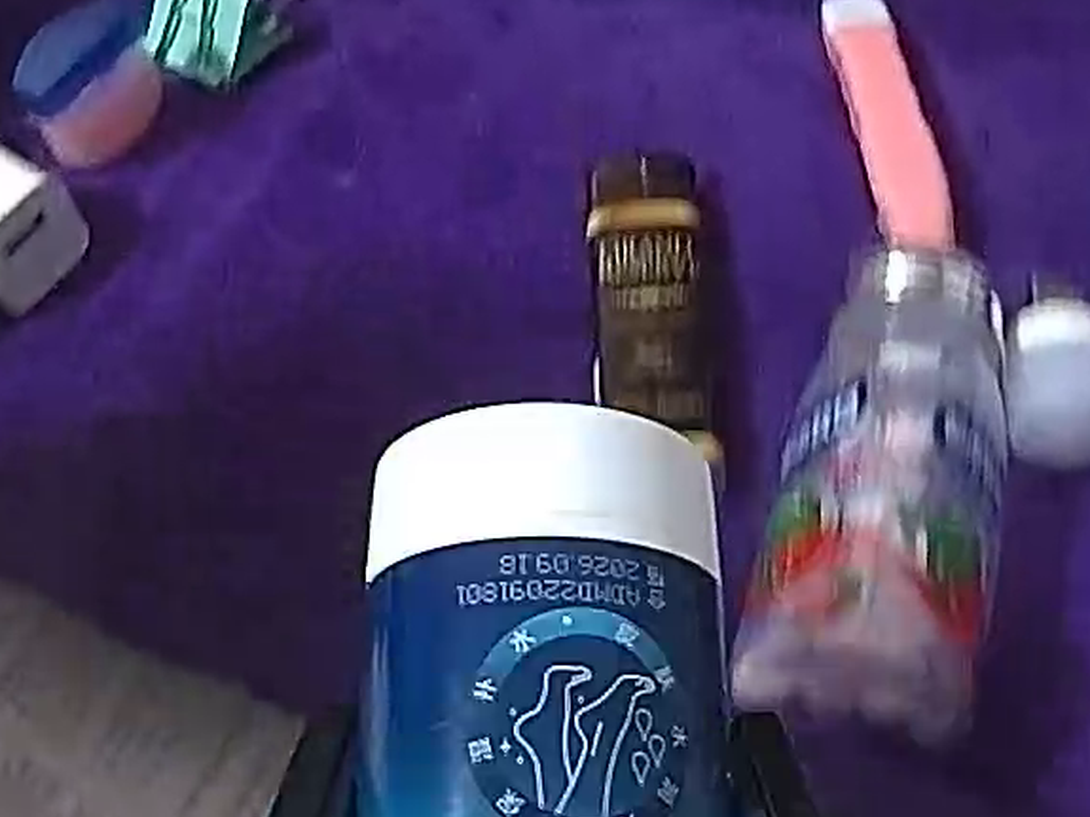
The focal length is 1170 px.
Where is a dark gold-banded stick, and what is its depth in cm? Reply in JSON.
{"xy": [651, 296], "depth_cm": 22.2}
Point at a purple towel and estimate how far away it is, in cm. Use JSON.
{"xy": [448, 277], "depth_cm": 24.5}
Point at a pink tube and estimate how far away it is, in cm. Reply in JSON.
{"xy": [893, 126], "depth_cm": 23.7}
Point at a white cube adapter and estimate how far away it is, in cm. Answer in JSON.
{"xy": [6, 230], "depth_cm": 24.3}
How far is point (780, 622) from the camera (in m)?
0.169
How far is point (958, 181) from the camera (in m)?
0.241
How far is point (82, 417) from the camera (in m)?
0.239
